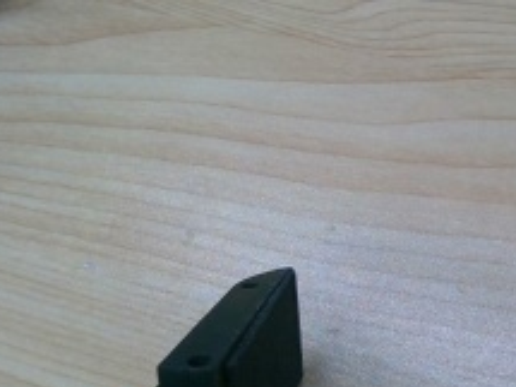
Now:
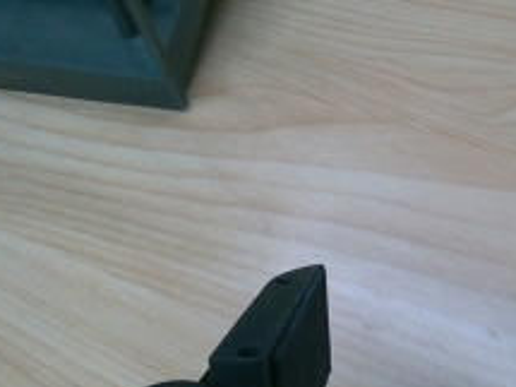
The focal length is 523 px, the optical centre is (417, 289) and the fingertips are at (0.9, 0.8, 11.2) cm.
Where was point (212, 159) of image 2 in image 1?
[13, 75]
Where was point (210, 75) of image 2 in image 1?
out of view
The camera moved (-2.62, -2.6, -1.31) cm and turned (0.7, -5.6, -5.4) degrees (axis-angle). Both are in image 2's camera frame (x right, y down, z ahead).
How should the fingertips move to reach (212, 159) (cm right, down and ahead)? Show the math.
Same point in image 1: (13, 75)
Lens distortion: small
Without the rotation = (13, 75) rotated by (-0.7, 5.6, 5.4) degrees = (110, 64)
Parallax in x = 110 - 212 = -102 px
Pixels from centre = 110 - 417 = -307 px
Depth = (focal length * move right - pixels from centre * move ahead) / parallax = (523 * (-2.62) - (-307) * (-1.31)) / (-102) = (-1370.26 - 402.17) / (-102) = -1772.43 / (-102) = 17.4 cm
Right of the camera = (x - centre x) * depth / focal length = (212 - 417) * 17.4 / 523 = -6.8 cm
Down from the camera = (y - centre y) * depth / focal length = (159 - 289) * 17.4 / 523 = -4.3 cm
From the fingertips = (right, down, depth) - fingertips = (-6.8, -4.3, 17.4) - (0.9, 0.8, 11.2) = (-7.7, -5.1, 6.2) cm
If I closed now, would that point be between the fingertips? no
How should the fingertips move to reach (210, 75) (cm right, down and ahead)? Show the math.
Same point in image 1: out of view, so can't triangulate
Estimated depth ≈ 19.1 cm
Right of the camera ≈ -7.7 cm
Down from the camera ≈ -7.9 cm
From the fingertips = (right, down, depth) - fingertips = (-7.7, -7.9, 19.1) - (0.9, 0.8, 11.2) = (-8.6, -8.7, 7.9) cm
If I closed now, would that point be between the fingertips? no
